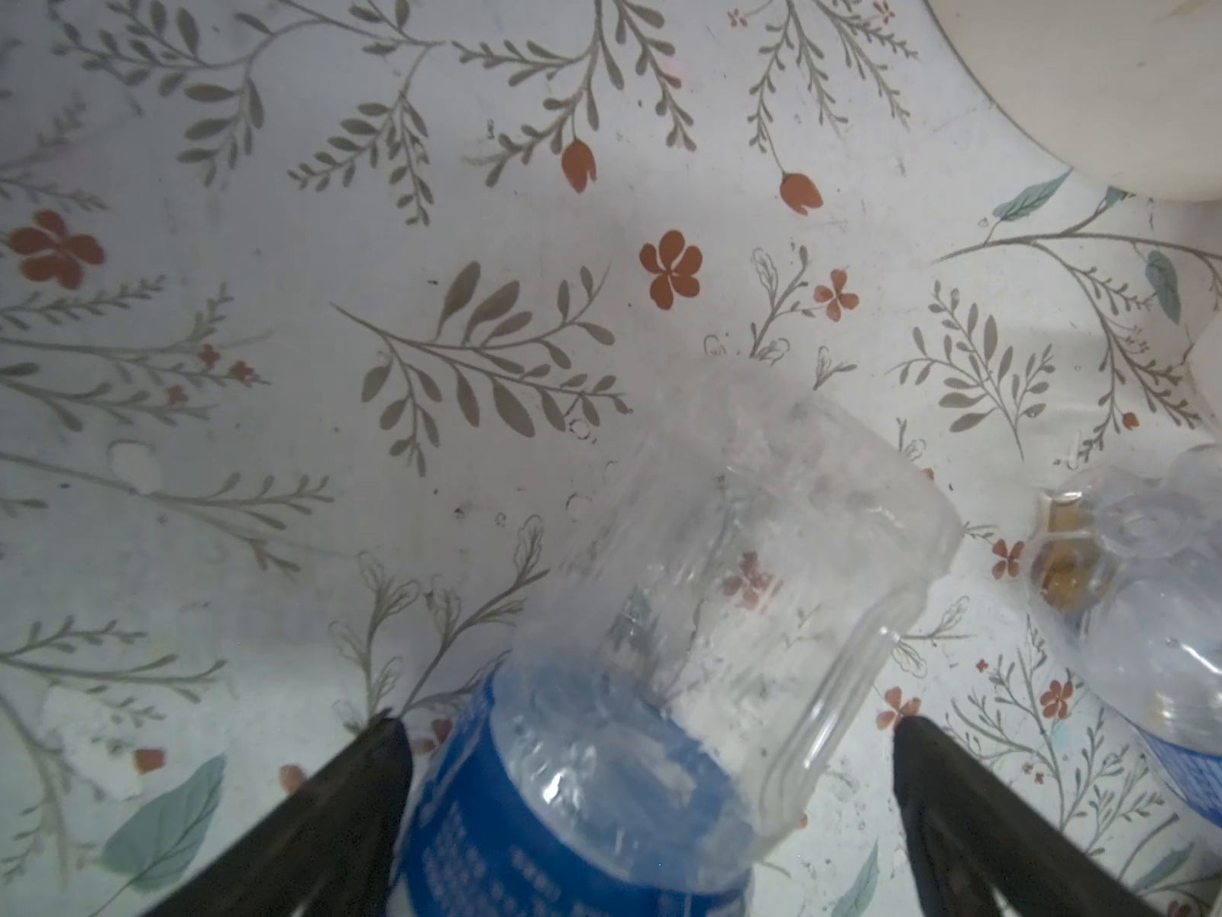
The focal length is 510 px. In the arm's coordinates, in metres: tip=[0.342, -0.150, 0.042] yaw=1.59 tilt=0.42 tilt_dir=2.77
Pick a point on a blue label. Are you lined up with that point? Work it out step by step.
Blue label: at (485, 864)
Spot straight below the gripper: (627, 649)
Offset right in the picture ≈ -0.027 m
Offset up in the picture ≈ -0.002 m
Picture right, in the arm's axes = (cos(yaw), sin(yaw)) = (cos(1.59), sin(1.59)) = (-0.019, 1.000)
Picture up, in the arm's axes = (-sin(yaw), cos(yaw)) = (-1.000, -0.019)
Move = offset right × picture right + offset up × picture up = -0.027 × (-0.019, 1.000) + (-0.002) × (-1.000, -0.019) = (0.003, -0.027) m
New position = tip + move = (0.342, -0.150) + (0.003, -0.027) = (0.345, -0.177) m
Distance to move = √(0.003² + (-0.027)²) = 0.027 m
Lined up (within 0.02 m)? 0.027 ≥ 0.02, so no
